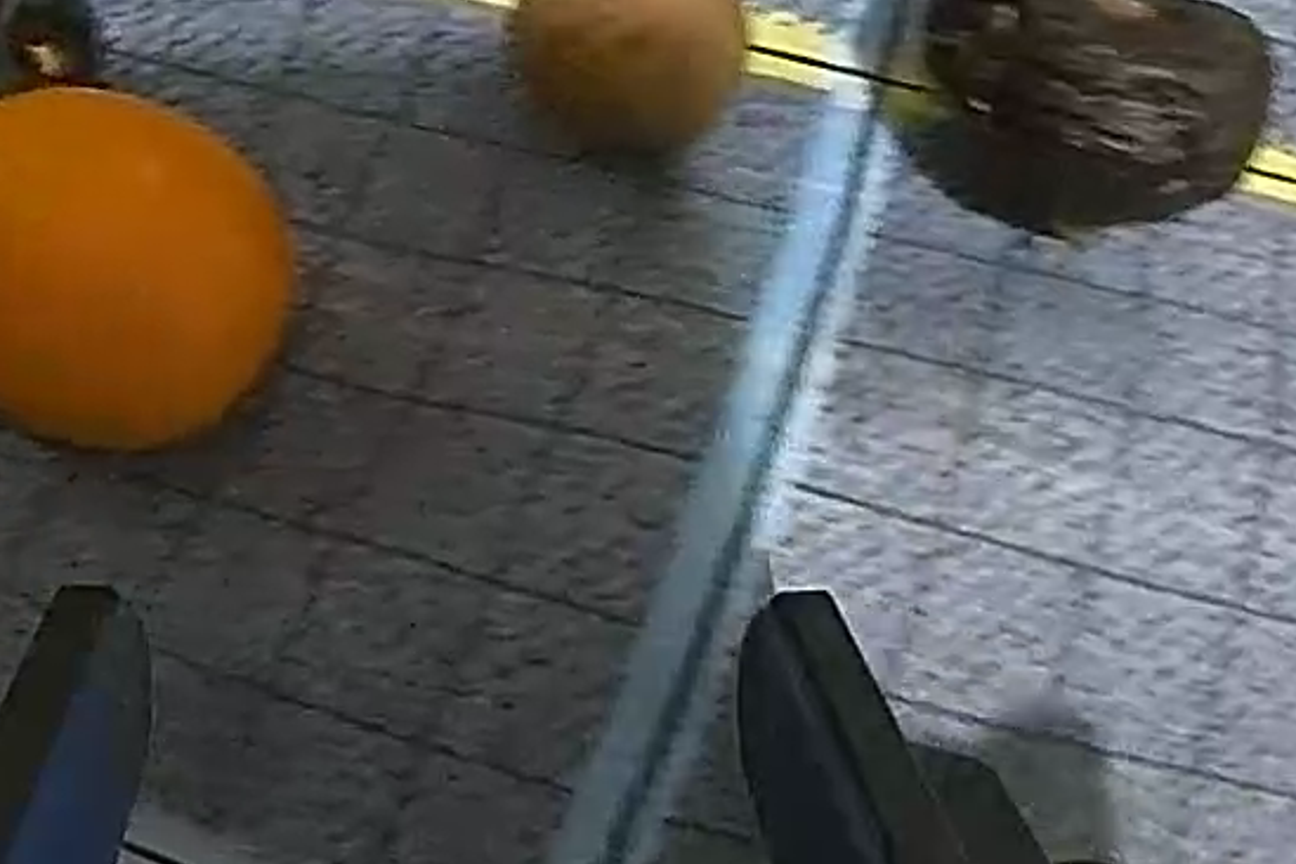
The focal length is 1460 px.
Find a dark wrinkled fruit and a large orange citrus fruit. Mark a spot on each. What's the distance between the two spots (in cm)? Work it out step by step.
Dark wrinkled fruit: pixel (1110, 105), depth ≈ 12.9 cm
Large orange citrus fruit: pixel (88, 253), depth ≈ 13.4 cm
Difference in the image plane ≈ 9.9 cm
Depth difference = 13.4 - 12.9 = 0.5 cm
Straight-line distance = √(difference in the image plane² + depth difference²) = √(9.9² + 0.5²) = 9.9 cm
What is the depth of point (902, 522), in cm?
13.7
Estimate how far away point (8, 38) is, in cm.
16.2
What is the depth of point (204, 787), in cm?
13.3
